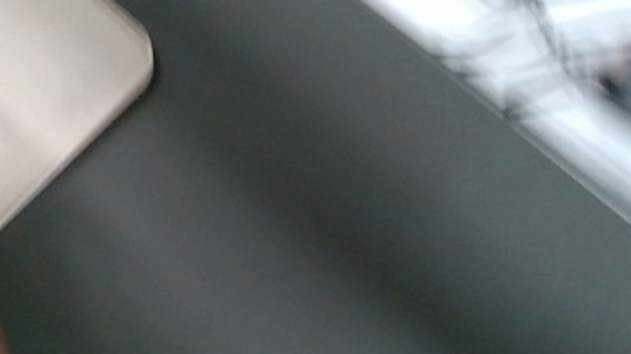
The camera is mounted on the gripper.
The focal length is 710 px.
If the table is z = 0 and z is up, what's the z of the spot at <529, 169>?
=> 0.0 inches
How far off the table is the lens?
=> 23.2 inches
